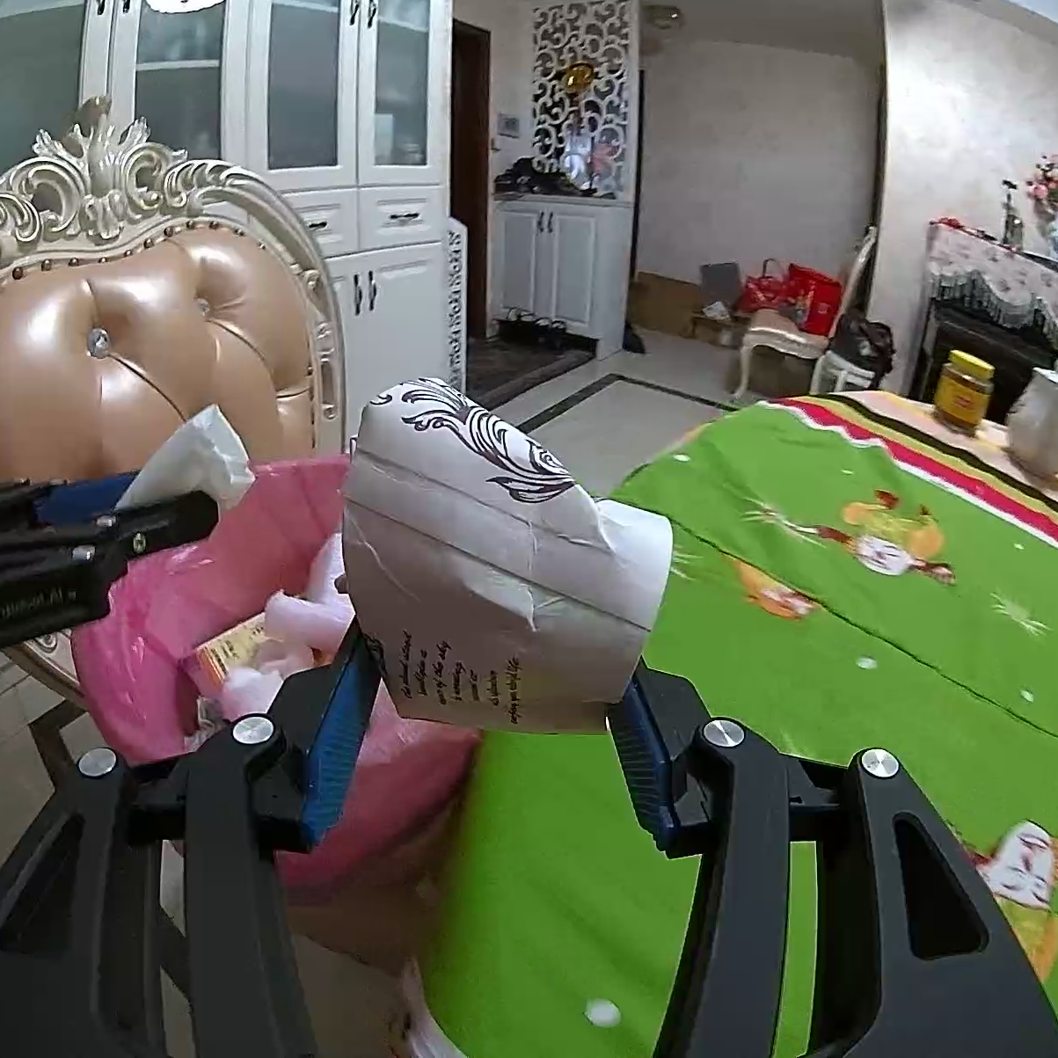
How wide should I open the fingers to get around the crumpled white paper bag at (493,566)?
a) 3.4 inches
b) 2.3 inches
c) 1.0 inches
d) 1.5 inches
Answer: b
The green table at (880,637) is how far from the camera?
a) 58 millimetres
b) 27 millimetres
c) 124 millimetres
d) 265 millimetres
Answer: d
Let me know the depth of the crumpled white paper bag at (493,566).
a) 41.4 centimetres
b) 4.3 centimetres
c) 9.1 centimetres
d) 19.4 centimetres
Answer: c
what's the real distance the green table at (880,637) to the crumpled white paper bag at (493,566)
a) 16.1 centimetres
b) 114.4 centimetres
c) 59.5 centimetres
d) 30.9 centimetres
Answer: d
